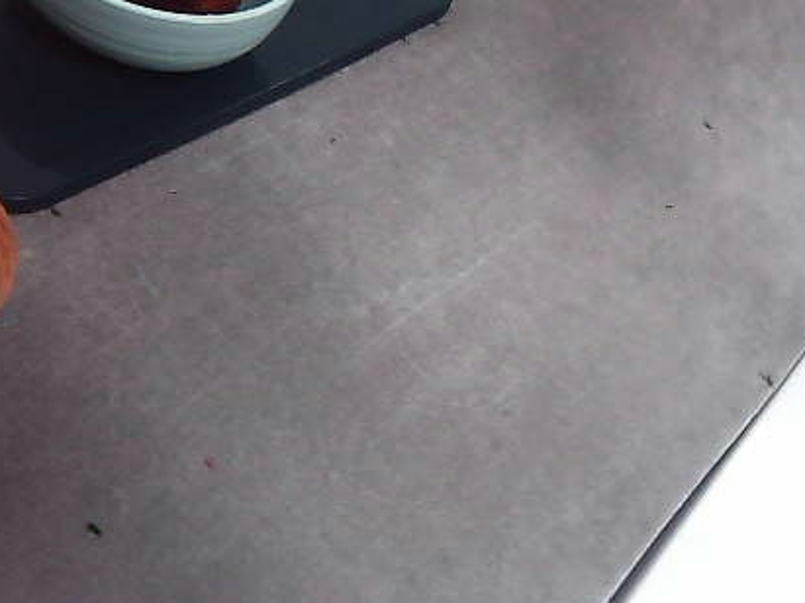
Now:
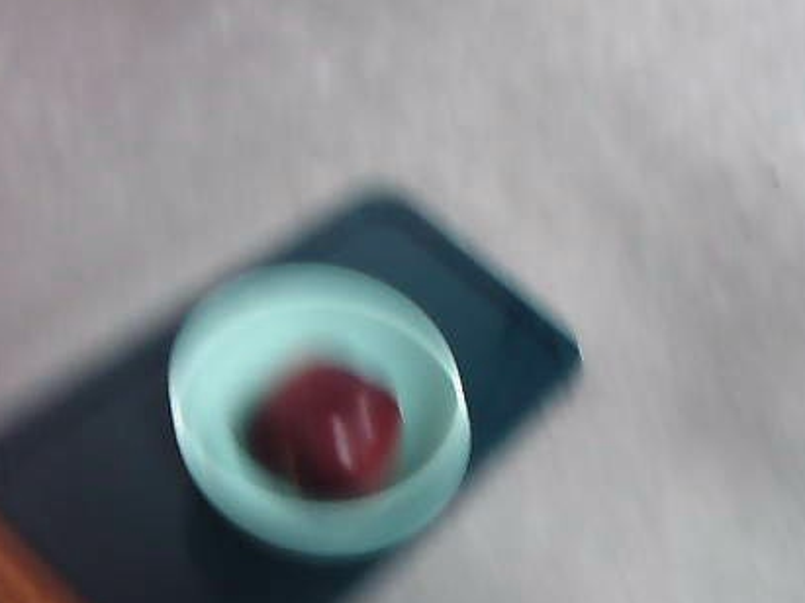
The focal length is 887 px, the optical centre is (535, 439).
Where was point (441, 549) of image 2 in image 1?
[275, 124]
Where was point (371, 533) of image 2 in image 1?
[191, 43]
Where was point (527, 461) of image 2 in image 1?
[383, 69]
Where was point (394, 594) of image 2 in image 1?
[215, 151]
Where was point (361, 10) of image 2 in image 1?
out of view
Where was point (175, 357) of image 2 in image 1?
out of view
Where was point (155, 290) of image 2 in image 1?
out of view
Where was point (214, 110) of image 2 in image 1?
out of view
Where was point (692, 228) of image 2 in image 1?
out of view
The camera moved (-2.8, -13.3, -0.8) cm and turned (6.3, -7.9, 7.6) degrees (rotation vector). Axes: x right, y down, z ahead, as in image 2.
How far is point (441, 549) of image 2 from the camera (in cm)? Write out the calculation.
In image 1: (275, 124)
Lens distortion: small
Without the rotation = (275, 124) rotated by (-6.3, 7.9, -7.6) degrees = (379, 265)
Parallax in y = 265 − 549 = -284 px
Pixels from centre = 265 − 439 = -174 px
Depth = (focal length × move down − pixels from centre × move ahead) ÷ parallax = (887 × (-13.3) − (-174) × (-0.8)) ÷ (-284) = (-11797.1 − 139.2) ÷ (-284) = -11936.3 ÷ (-284) = 42.0 cm
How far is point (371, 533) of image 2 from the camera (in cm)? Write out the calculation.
In image 1: (191, 43)
Lens distortion: small
Without the rotation = (191, 43) rotated by (-6.3, 7.9, -7.6) degrees = (297, 206)
Parallax in y = 206 − 533 = -327 px
Pixels from centre = 206 − 439 = -233 px
Depth = (focal length × move down − pixels from centre × move ahead) ÷ parallax = (887 × (-13.3) − (-233) × (-0.8)) ÷ (-327) = (-11797.1 − 186.4) ÷ (-327) = -11983.5 ÷ (-327) = 36.6 cm
